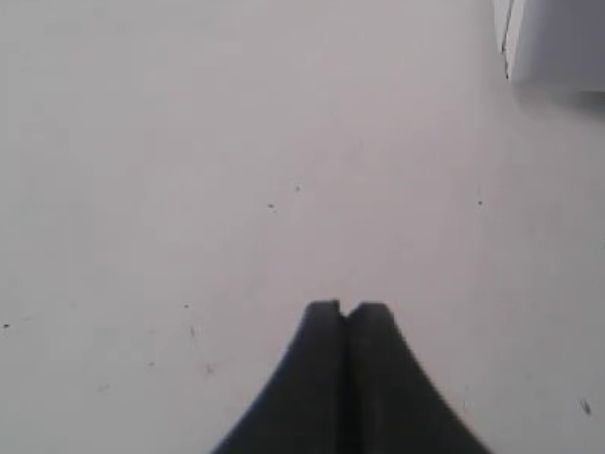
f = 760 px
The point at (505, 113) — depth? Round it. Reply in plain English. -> Measured from the camera, the point at (505, 113) is 36 cm away.
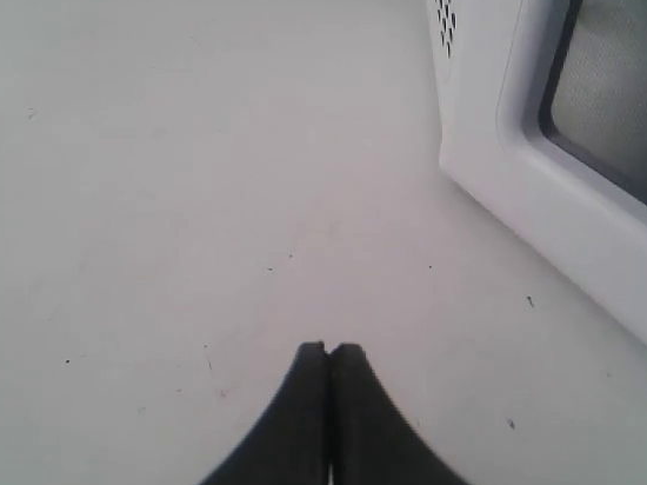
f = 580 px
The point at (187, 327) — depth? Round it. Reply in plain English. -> Measured from the camera, the point at (187, 327) is 29 cm away.
